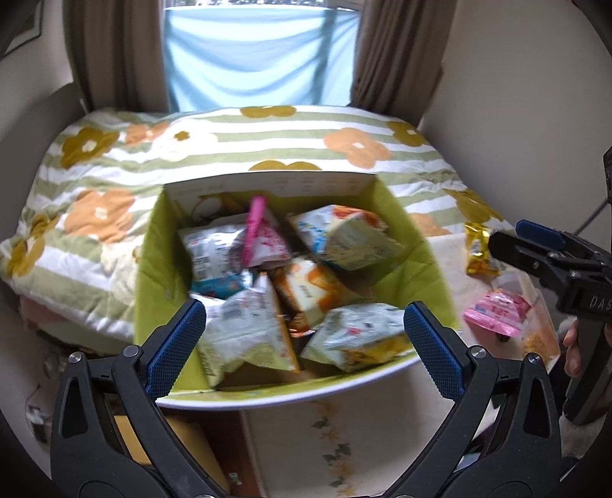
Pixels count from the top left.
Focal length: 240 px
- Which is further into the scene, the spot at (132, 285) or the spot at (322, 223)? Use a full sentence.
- Measured from the camera, the farther of the spot at (132, 285) and the spot at (322, 223) is the spot at (132, 285).
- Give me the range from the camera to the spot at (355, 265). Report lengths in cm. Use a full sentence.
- Along the camera's viewing axis, the spot at (355, 265) is 28.5 cm out.
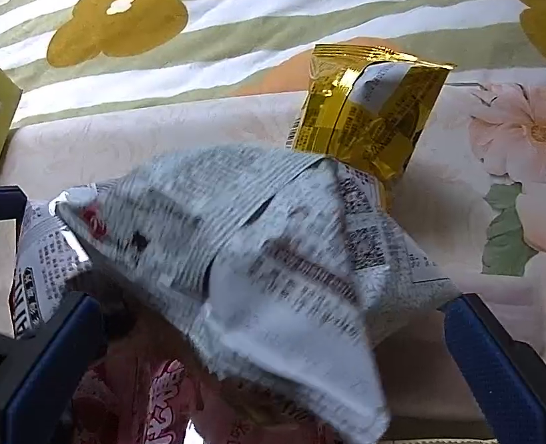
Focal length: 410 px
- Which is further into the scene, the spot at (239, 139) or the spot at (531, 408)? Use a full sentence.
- Measured from the camera, the farther of the spot at (239, 139) and the spot at (531, 408) is the spot at (239, 139).
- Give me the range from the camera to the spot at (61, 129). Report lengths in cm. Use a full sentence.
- Along the camera's viewing axis, the spot at (61, 129) is 27.5 cm out.
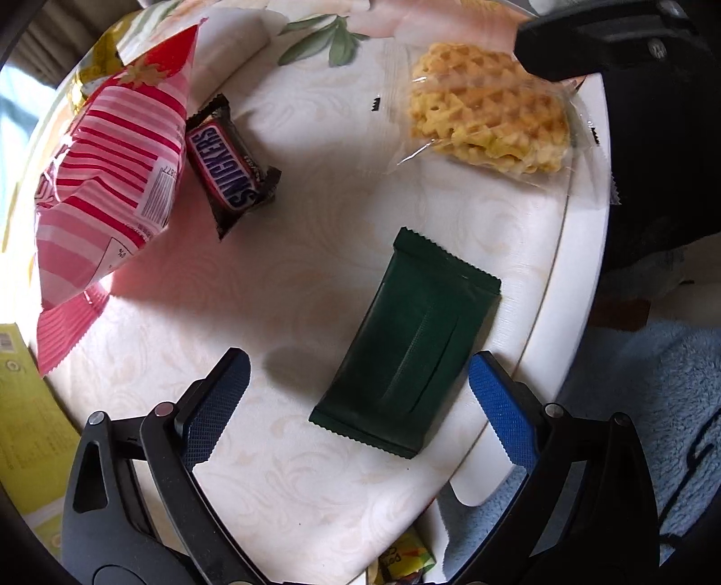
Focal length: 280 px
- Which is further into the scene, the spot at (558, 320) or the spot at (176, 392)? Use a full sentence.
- Measured from the camera, the farther of the spot at (558, 320) and the spot at (176, 392) is the spot at (176, 392).
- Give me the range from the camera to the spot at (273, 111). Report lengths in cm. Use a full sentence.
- Along the camera's viewing axis, the spot at (273, 111) is 12.5 cm out.
